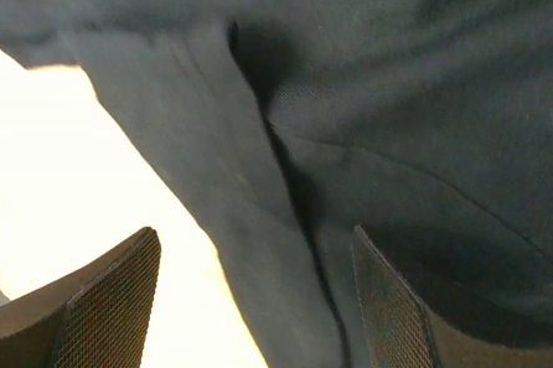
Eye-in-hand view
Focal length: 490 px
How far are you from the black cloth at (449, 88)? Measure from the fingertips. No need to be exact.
around 7 centimeters
